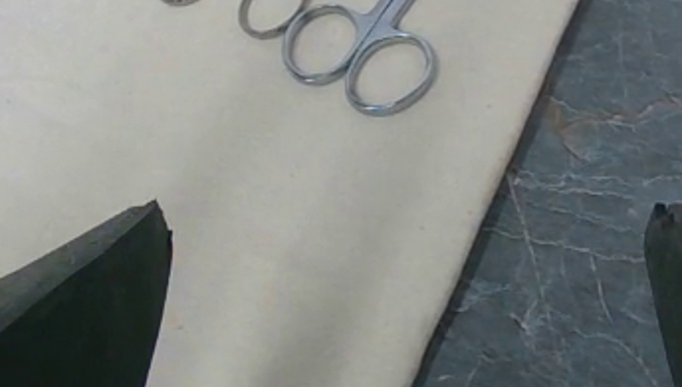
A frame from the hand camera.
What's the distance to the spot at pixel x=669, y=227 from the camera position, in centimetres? 13.4 centimeters
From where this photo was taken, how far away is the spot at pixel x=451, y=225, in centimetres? 25.2 centimeters
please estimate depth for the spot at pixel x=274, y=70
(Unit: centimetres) 29.0 centimeters
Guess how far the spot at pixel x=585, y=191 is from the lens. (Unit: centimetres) 25.0 centimeters
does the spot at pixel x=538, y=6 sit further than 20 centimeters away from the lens yes
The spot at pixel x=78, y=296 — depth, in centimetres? 11.4 centimeters
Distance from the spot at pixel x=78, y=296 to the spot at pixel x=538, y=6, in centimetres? 20.4 centimeters
